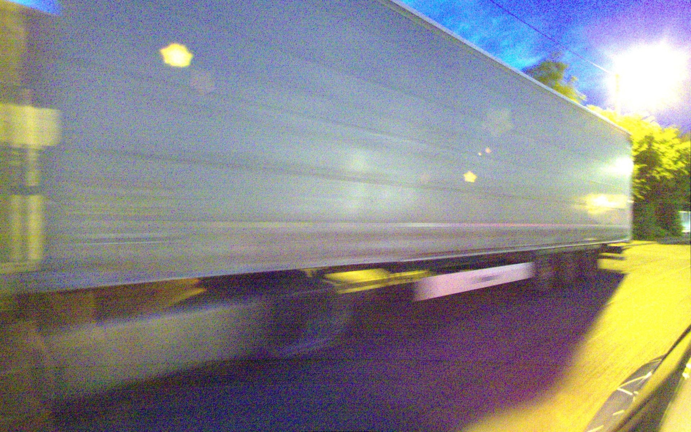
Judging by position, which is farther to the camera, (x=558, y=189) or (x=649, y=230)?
(x=649, y=230)

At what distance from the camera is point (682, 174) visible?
70.8 ft

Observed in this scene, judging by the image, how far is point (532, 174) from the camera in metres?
6.45

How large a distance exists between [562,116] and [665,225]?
2870 cm

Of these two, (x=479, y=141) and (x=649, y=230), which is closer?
(x=479, y=141)

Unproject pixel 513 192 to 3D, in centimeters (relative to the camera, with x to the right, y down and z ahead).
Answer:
(293, -32, 605)

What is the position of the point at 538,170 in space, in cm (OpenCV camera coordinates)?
(369, -74, 666)

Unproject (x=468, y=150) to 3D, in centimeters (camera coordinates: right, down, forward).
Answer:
(185, -86, 519)

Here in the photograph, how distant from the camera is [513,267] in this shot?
6.27 metres

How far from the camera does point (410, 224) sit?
14.5ft

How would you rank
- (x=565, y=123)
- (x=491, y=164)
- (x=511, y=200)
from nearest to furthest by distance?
(x=491, y=164) → (x=511, y=200) → (x=565, y=123)

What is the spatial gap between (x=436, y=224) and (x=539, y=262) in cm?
344

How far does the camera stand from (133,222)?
2523 millimetres

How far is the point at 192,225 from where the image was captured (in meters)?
2.77

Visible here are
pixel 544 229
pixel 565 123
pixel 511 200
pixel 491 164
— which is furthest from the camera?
pixel 565 123

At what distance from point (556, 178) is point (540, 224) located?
1204 mm

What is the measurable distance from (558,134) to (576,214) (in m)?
1.71

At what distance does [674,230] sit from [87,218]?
36.5m

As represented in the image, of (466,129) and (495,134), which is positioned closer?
(466,129)

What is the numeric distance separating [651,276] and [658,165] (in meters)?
16.7

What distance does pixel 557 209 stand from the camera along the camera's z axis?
7.17 metres

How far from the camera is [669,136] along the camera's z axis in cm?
2309

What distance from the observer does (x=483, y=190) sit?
5.47 meters
